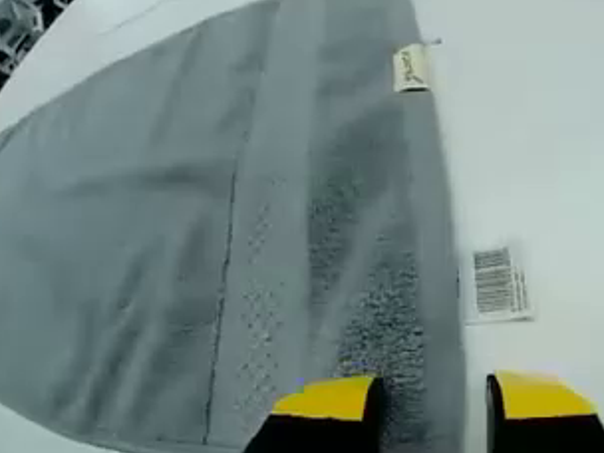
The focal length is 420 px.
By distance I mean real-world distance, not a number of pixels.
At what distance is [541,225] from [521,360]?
0.169ft

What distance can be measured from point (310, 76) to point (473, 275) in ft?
0.512

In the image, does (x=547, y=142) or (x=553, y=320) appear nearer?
(x=553, y=320)

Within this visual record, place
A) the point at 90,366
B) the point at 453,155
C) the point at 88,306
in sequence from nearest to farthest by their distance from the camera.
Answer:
the point at 453,155
the point at 90,366
the point at 88,306

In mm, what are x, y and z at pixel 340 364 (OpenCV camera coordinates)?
(12, 49, 145)

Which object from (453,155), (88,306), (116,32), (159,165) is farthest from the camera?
(116,32)

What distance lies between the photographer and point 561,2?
7.42 inches

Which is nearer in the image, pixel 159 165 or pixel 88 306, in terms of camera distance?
pixel 88 306

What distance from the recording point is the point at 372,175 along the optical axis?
0.591 ft

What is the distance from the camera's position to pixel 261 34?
294mm

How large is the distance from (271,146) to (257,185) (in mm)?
25

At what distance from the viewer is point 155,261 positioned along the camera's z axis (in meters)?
0.214

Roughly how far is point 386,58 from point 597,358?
0.186m

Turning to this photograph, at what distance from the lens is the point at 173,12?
42.1 cm

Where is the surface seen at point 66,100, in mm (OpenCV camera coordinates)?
(-292, -135, 431)

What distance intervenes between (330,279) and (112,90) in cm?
32.3

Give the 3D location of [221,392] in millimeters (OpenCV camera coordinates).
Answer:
(-36, 66, 160)

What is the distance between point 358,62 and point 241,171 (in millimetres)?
91

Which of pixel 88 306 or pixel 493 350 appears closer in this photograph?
pixel 493 350

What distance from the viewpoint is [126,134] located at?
0.302m

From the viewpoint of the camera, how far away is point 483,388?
0.119 metres

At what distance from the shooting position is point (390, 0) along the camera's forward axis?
252mm

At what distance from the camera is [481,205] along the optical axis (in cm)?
15.0
